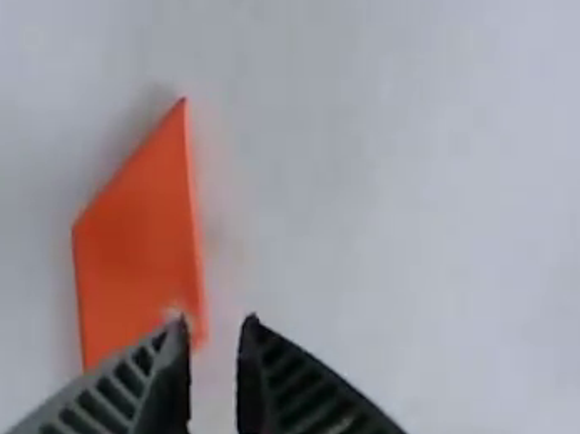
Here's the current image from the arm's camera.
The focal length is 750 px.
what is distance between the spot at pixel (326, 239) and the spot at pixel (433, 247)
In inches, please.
Approximately 0.9 inches.

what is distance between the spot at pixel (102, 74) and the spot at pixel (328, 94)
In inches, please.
Approximately 1.9 inches.

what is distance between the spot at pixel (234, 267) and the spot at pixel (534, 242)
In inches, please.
Approximately 2.6 inches.

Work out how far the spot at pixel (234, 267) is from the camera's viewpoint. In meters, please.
Approximately 0.162 meters.

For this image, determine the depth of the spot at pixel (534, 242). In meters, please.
Approximately 0.170 meters.

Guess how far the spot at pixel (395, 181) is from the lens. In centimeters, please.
Approximately 16.6 centimeters.

